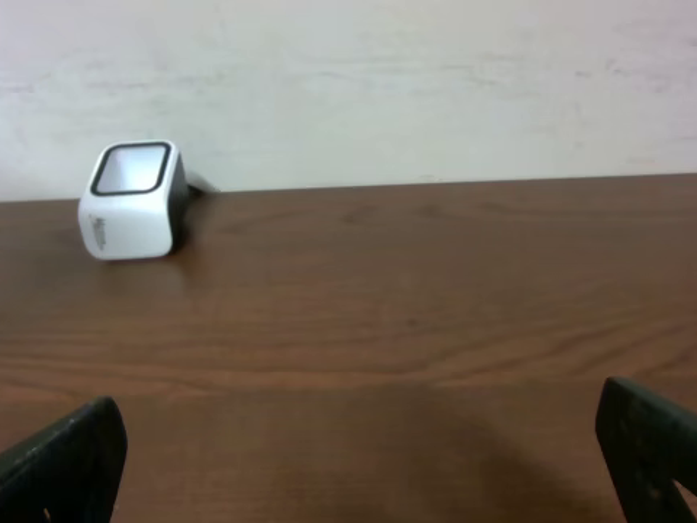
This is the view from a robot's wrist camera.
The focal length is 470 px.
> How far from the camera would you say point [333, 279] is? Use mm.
437 mm
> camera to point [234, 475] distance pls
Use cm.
27.0 cm
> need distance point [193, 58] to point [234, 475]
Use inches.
18.0 in
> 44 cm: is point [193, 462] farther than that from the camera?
No
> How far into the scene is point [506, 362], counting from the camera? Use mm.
336 mm
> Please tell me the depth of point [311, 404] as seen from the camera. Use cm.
31.1 cm
